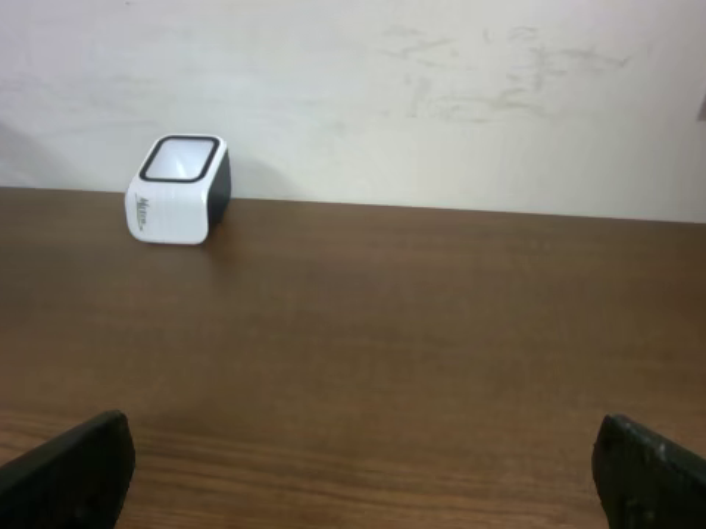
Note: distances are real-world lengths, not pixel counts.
Measured point to point, point (639, 448) and point (250, 404) are 11.1 inches apart.
Looking at point (55, 428) and point (22, 62), the one further back is point (22, 62).
Comparing how far point (639, 448) and point (250, 404) are from the camera, the nearer is point (639, 448).
As for point (62, 310) and point (640, 435), the farther away is point (62, 310).
